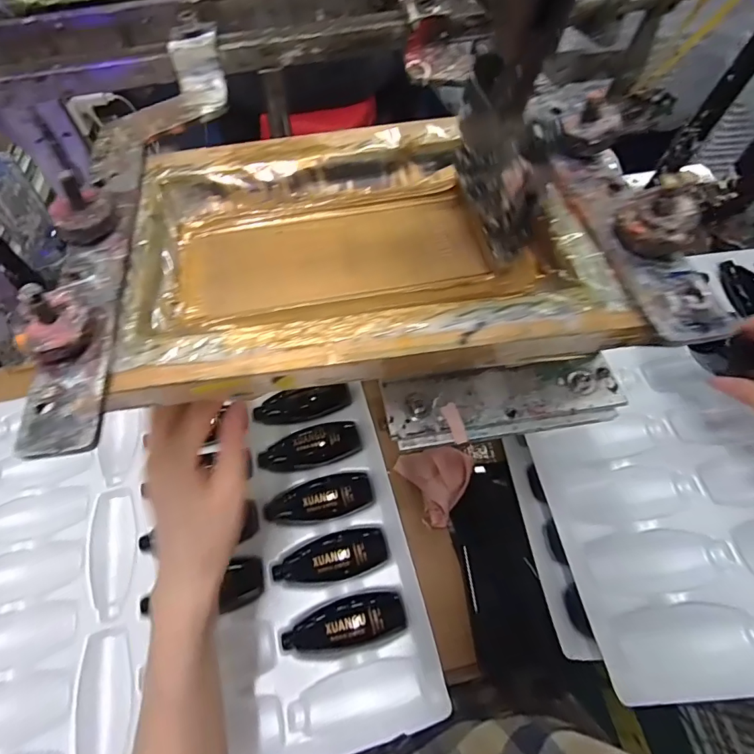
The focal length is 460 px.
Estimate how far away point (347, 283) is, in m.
0.235
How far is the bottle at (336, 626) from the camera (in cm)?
37.3
